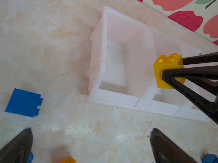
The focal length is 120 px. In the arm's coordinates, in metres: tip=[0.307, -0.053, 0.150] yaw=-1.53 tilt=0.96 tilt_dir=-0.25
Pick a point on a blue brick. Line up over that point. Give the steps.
Blue brick: at (22, 103)
Going straight down, the gripper lands at: (59, 130)
Error right in the image: about -0.062 m
Error up in the image: about 0.035 m
Image right, in the arm's axes = (cos(yaw), sin(yaw)) = (cos(-1.53), sin(-1.53)) = (0.041, -0.999)
Image up, in the arm's axes = (-sin(yaw), cos(yaw)) = (0.999, 0.041)
Move = error right * image right + error up * image up = -0.062 * (0.041, -0.999) + 0.035 * (0.999, 0.041) = (0.032, 0.063) m
New position = tip + move = (0.307, -0.053) + (0.032, 0.063) = (0.339, 0.010) m
Distance to move = sqrt(0.032^2 + 0.063^2) = 0.071 m
Lined up before moving (within 0.02 m)? 0.071 >= 0.02, so no
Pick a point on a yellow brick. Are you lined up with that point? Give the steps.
Yellow brick: at (160, 75)
Going straight down, the gripper lands at: (59, 130)
Error right in the image: about 0.128 m
Error up in the image: about 0.070 m
Image right, in the arm's axes = (cos(yaw), sin(yaw)) = (cos(-1.53), sin(-1.53)) = (0.041, -0.999)
Image up, in the arm's axes = (-sin(yaw), cos(yaw)) = (0.999, 0.041)
Move = error right * image right + error up * image up = 0.128 * (0.041, -0.999) + 0.070 * (0.999, 0.041) = (0.075, -0.125) m
New position = tip + move = (0.307, -0.053) + (0.075, -0.125) = (0.382, -0.178) m
Distance to move = sqrt(0.075^2 + (-0.125)^2) = 0.146 m
Lined up (within 0.02 m)? 0.146 >= 0.02, so no
